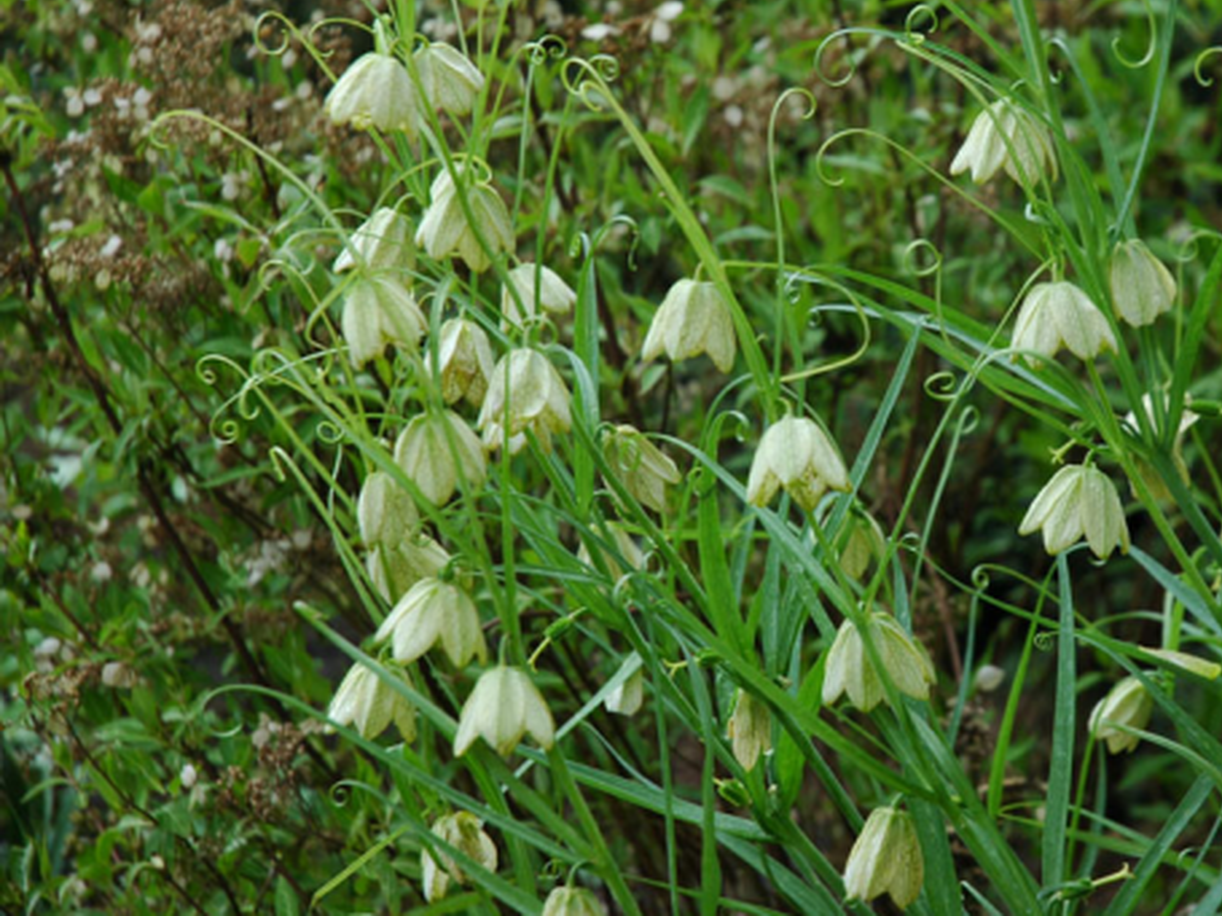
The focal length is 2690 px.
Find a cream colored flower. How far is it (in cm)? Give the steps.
Location: (1078, 514)
Opposite edges: (1032, 503), (1126, 525)
Apparent span = sqrt((1126 - 1032)^2 + (525 - 503)^2) = 97 px
Actual span ≈ 3.0 cm
Depth = focal length * actual span / apparent span = 2690 * 3.0 / 97 = 83.2 cm
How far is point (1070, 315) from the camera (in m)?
0.814
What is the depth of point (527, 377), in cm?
79.1
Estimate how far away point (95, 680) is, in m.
1.120
